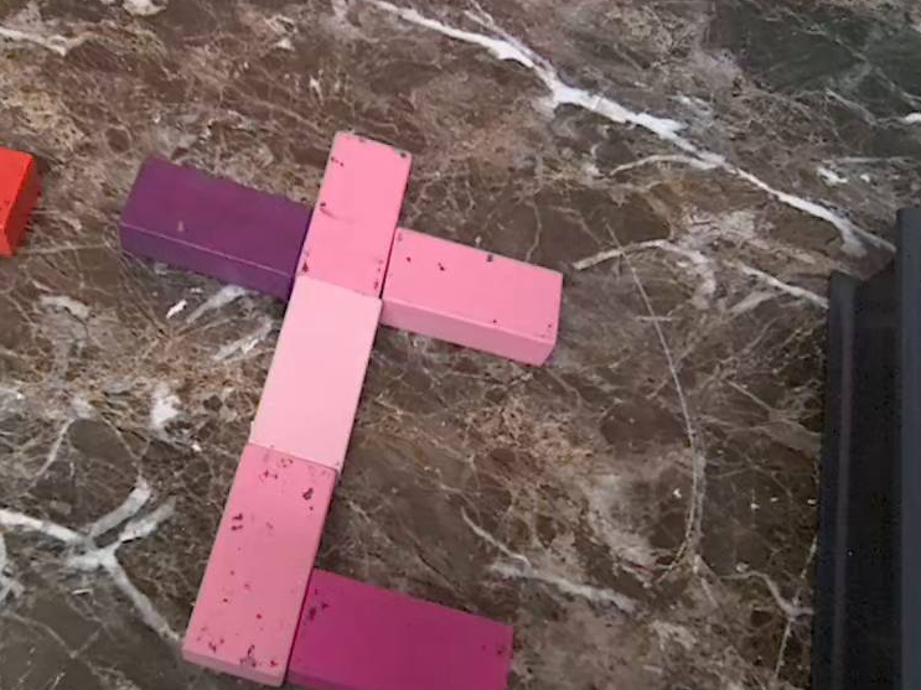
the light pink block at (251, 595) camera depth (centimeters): 23.3
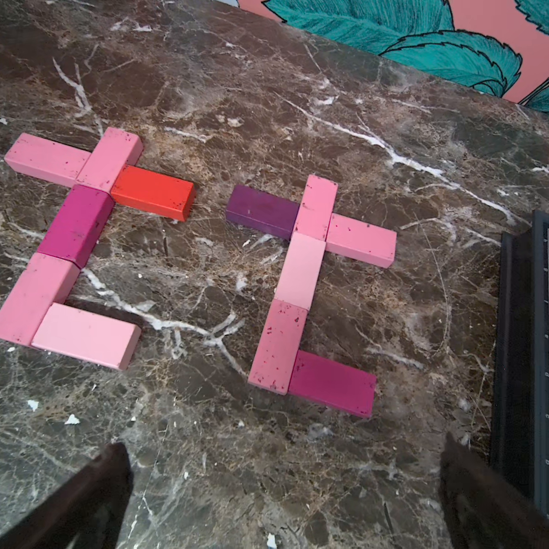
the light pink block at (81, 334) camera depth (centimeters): 21.0
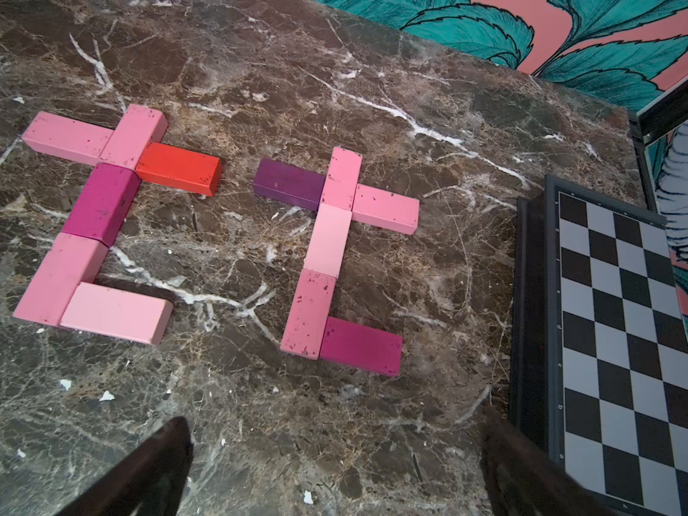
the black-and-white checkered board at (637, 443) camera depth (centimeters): 20.3
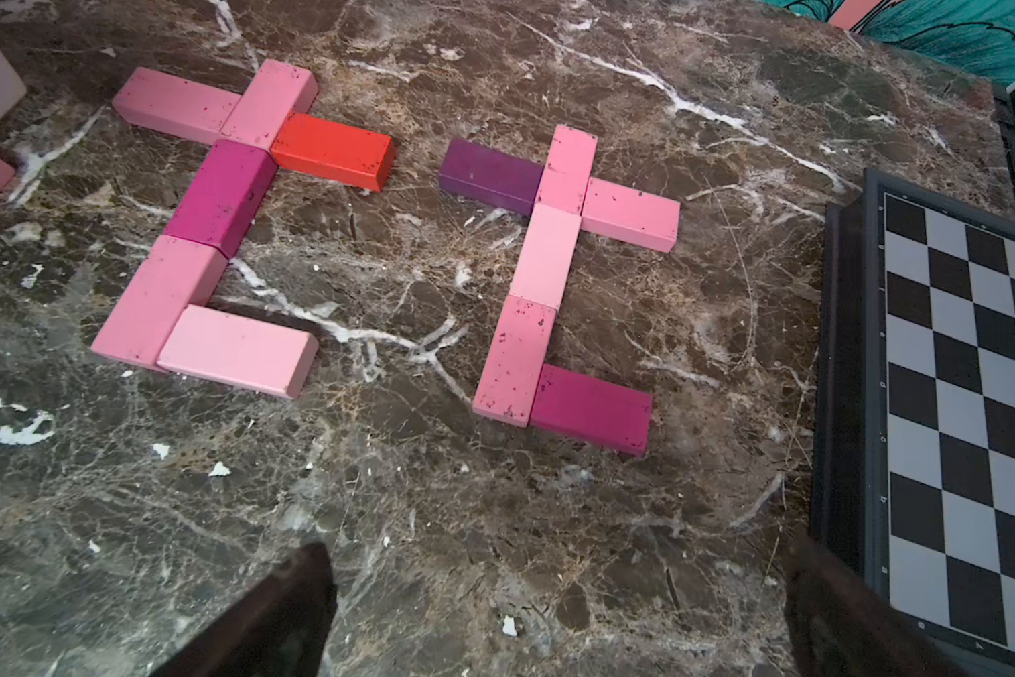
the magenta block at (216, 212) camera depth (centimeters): 23.8
